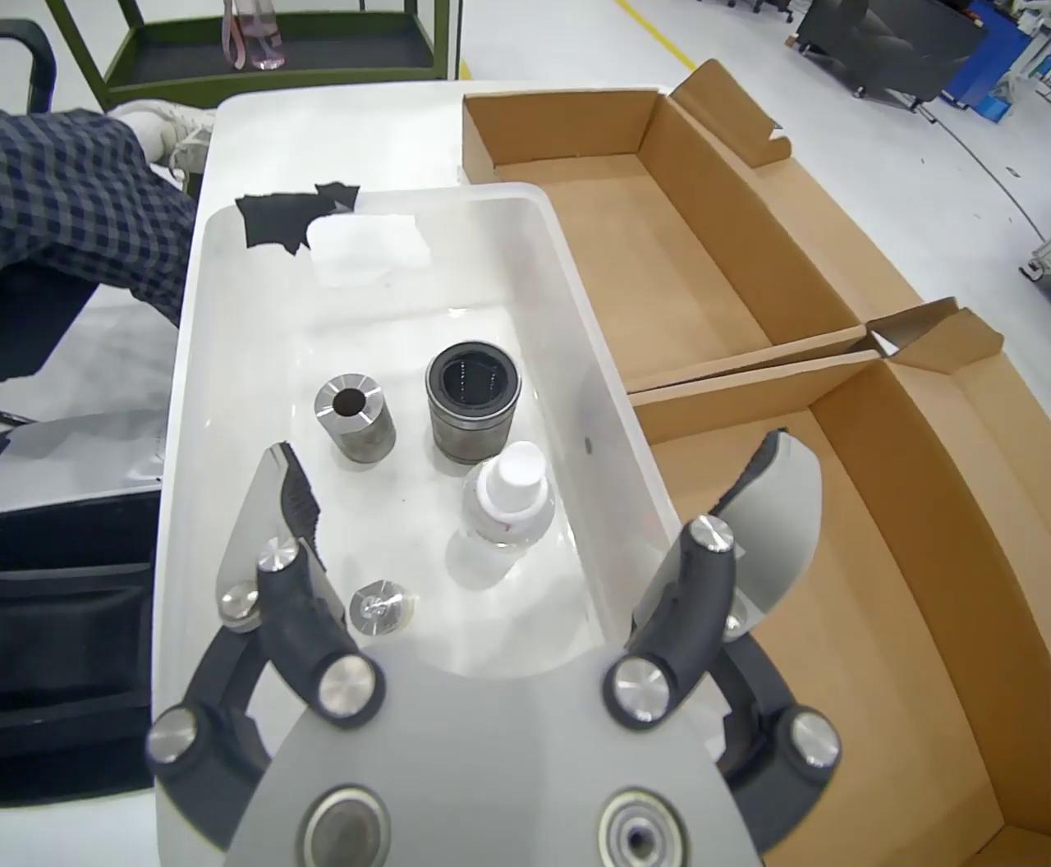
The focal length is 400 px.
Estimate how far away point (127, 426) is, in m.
0.486
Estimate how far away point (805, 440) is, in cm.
29.5
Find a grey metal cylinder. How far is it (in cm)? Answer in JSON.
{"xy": [356, 415], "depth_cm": 21.6}
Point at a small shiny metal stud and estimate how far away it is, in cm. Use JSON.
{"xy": [379, 605], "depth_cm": 19.0}
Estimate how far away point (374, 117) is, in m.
0.432
